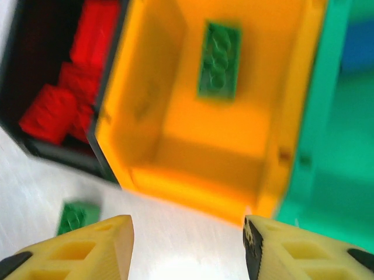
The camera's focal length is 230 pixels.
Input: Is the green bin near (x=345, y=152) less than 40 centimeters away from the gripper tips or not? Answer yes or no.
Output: Yes
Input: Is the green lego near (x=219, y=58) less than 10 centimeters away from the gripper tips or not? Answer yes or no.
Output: No
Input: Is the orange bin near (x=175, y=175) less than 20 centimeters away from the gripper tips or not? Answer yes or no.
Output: Yes
